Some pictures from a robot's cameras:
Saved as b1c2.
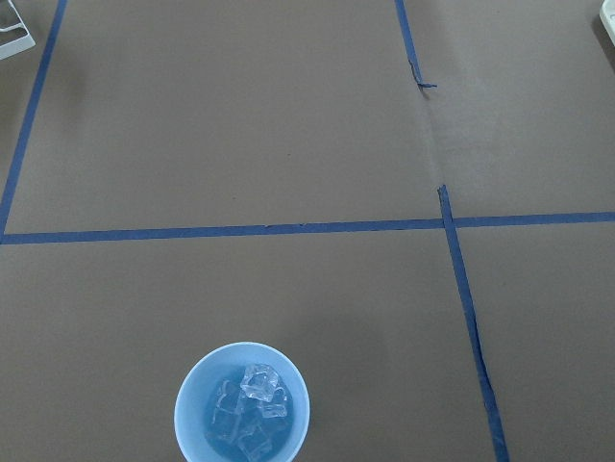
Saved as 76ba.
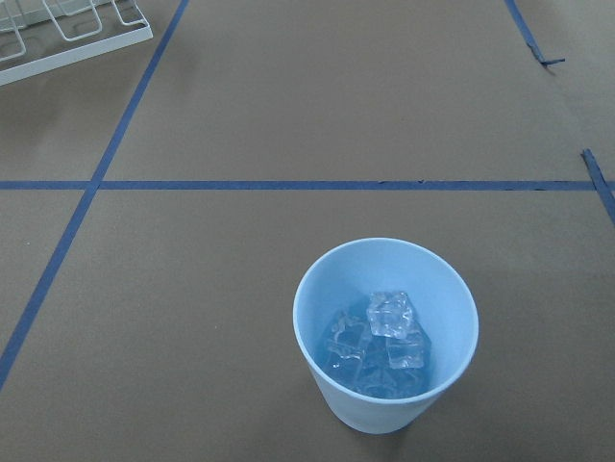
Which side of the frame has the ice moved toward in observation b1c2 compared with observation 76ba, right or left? left
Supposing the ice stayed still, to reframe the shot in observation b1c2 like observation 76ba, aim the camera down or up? down
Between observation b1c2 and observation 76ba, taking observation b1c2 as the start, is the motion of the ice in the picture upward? yes
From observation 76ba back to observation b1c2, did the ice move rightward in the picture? no
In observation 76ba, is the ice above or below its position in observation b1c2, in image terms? above
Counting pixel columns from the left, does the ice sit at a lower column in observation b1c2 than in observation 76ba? yes
